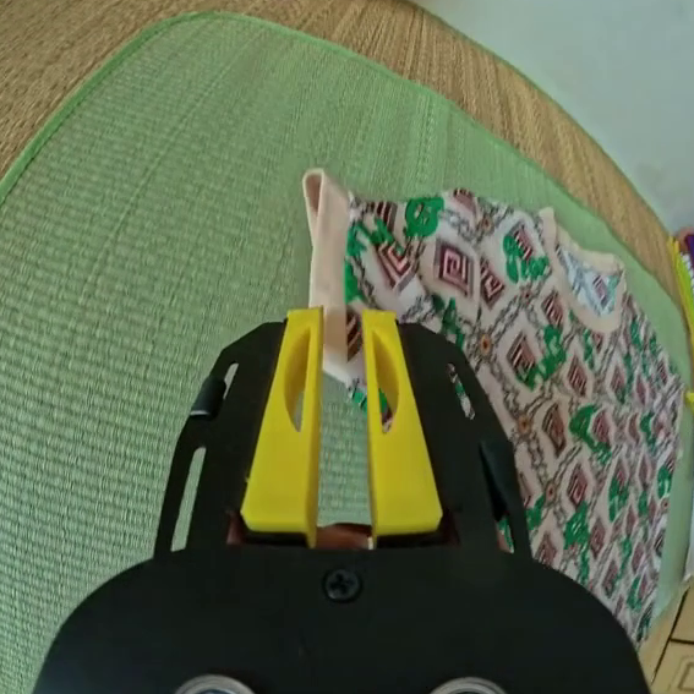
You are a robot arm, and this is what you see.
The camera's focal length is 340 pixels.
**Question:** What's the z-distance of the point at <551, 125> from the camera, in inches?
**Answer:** 18.8 in

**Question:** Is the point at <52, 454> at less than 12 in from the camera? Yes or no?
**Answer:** Yes

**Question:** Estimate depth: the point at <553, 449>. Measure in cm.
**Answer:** 30.6 cm

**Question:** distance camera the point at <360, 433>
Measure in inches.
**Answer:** 9.2 in

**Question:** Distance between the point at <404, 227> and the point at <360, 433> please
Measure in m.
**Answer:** 0.170 m

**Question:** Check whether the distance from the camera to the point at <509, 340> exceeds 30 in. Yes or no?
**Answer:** No

